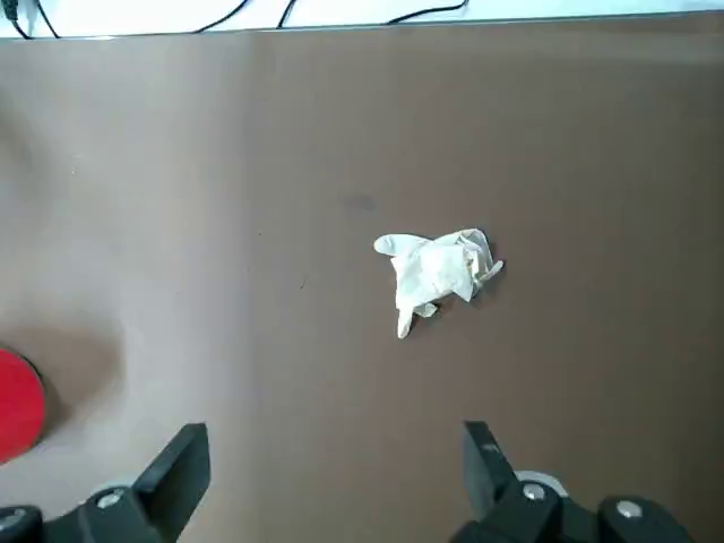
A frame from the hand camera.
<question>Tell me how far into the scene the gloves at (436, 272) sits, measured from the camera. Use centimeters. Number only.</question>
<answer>64.9</answer>
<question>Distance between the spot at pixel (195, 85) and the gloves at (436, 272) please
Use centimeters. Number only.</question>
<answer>46.0</answer>
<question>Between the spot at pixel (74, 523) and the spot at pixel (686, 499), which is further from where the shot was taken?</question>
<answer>spot at pixel (686, 499)</answer>
